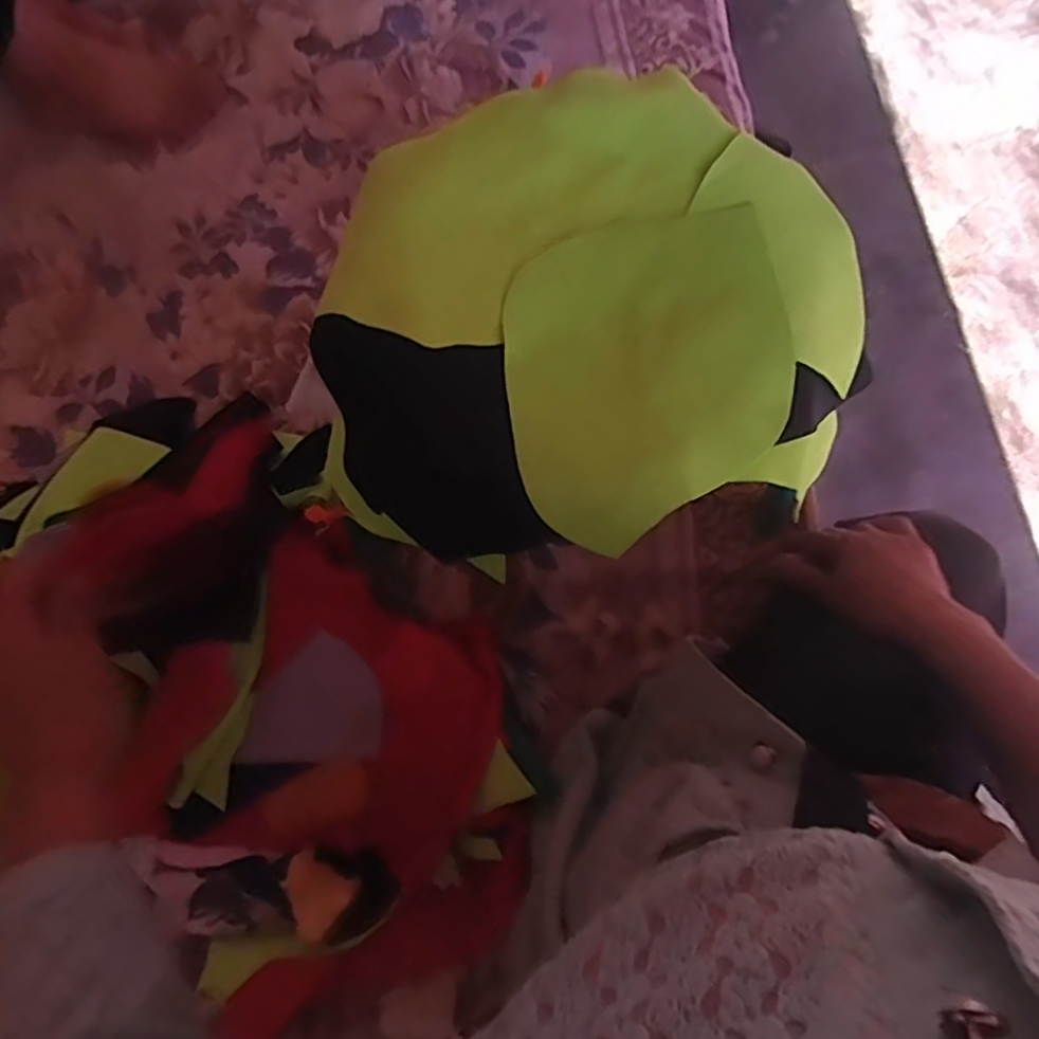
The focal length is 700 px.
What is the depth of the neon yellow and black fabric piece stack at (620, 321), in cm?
39.4
